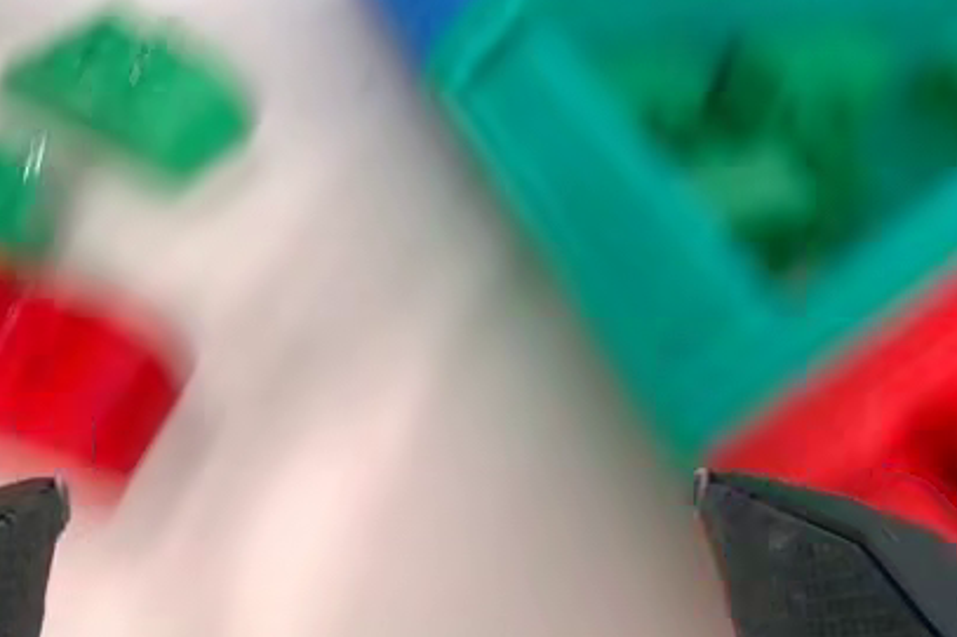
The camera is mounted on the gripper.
Would the red block @ (22, 360) mostly fit inside a crop of the image's right half?
Answer: No
Were the photo reflected across its vertical midline, where would the red block @ (22, 360) end up, left or right?
Answer: Right
